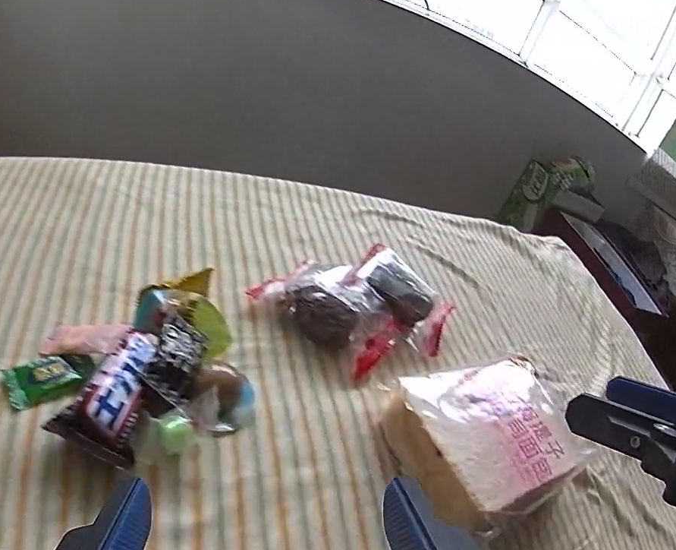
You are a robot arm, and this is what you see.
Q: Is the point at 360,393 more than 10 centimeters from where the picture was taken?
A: yes
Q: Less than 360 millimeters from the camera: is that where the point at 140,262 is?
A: yes
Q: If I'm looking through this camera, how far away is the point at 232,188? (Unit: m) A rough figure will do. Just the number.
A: 0.37
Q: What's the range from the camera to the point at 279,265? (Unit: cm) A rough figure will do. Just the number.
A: 32
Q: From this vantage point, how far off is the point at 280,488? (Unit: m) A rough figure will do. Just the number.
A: 0.19
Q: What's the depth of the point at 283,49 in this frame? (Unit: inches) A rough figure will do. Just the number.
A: 28
